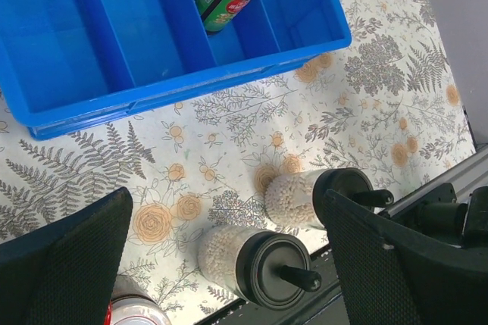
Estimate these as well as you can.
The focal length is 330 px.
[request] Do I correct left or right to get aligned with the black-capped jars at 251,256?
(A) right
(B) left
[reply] A
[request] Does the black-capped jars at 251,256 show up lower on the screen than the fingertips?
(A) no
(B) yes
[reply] B
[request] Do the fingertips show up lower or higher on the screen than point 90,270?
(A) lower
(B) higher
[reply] B
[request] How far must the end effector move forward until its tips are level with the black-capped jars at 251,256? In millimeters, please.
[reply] 21 millimeters
